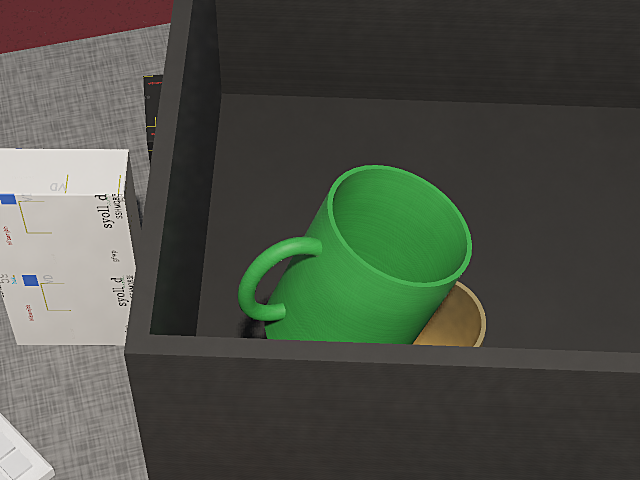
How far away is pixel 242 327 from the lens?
102.4 cm

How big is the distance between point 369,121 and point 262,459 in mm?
381

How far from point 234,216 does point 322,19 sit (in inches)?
6.63

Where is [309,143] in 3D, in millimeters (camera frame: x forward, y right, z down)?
(1129, -9, -78)

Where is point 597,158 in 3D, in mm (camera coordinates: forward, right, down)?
(1123, 224, -66)

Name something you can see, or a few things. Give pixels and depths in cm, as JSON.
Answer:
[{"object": "mug", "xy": [349, 288], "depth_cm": 78.5}]

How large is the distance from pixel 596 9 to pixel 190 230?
36.3 cm

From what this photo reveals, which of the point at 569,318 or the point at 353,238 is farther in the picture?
the point at 569,318

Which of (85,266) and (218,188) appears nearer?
(85,266)

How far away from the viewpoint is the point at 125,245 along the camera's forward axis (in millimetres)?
916

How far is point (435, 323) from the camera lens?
3.169 feet

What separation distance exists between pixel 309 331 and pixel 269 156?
1.068ft

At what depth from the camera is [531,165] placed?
1118 millimetres

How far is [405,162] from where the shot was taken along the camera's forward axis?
1.119m

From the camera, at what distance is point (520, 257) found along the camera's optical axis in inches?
41.90

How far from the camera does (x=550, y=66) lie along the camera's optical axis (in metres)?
1.119

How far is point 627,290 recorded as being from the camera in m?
1.047

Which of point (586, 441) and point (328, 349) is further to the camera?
point (586, 441)
